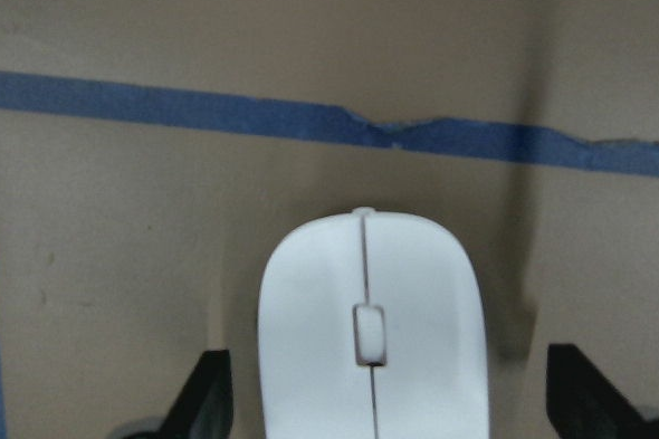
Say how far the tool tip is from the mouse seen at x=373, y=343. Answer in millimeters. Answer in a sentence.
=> The straight-line distance between the gripper tips and the mouse seen at x=373, y=343 is 39 millimeters.
